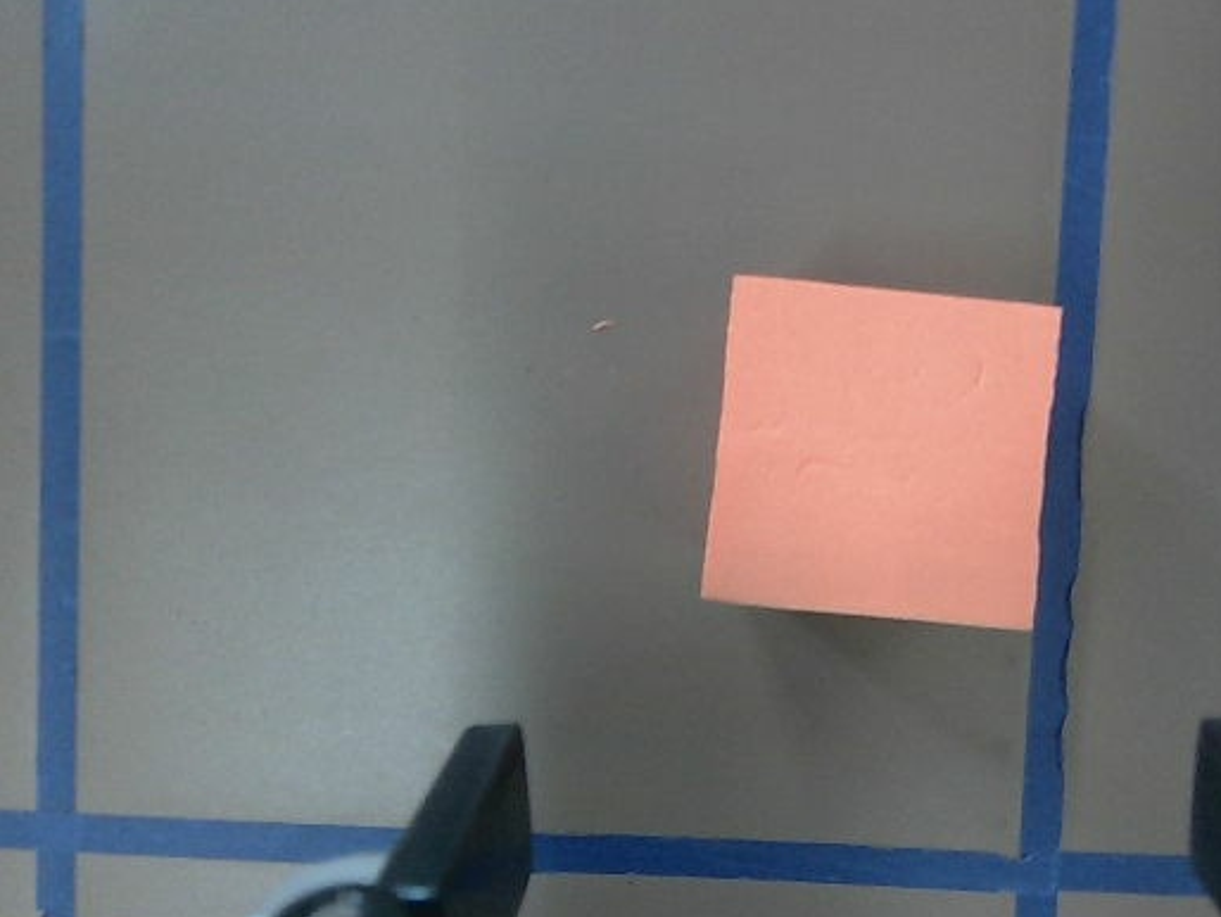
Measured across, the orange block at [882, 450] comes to 59 mm.
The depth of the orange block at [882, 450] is 203 mm.
